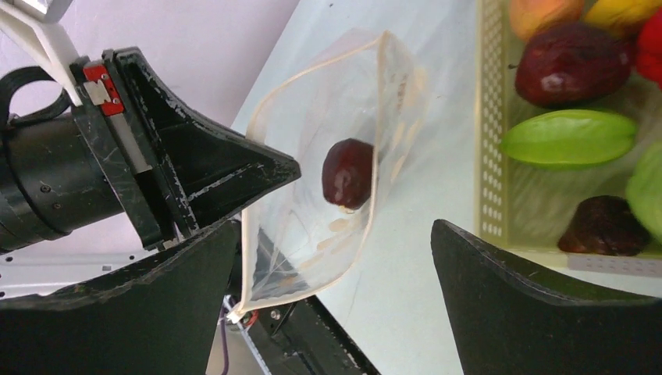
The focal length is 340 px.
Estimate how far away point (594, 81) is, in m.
0.270
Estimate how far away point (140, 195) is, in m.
0.162
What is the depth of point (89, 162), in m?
0.156
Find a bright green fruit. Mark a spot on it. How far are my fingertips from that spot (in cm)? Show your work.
Where the fingertips would meet: pixel (332, 227), depth ≈ 14.9 cm
Bright green fruit: pixel (571, 138), depth ≈ 28.0 cm
Forward = object depth - fingertip depth = 28.0 - 14.9 = 13.1 cm
Right of the fingertips ≈ 20.0 cm
Down from the fingertips ≈ -5.9 cm
Total distance = √(forward² + right² + down²) = √(13.1² + 20.0² + (-5.9)²) = 24.6 cm
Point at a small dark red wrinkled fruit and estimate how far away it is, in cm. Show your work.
Pixel: (348, 162)
Edge pixels: (345, 207), (348, 139)
Size in pixels = √((348 - 345)² + (207 - 139)²) = 68 px
Physical size ≈ 8.2 cm
Depth = focal length · physical size / size in pixels = 340 · 8.2 / 68 = 41.0 cm
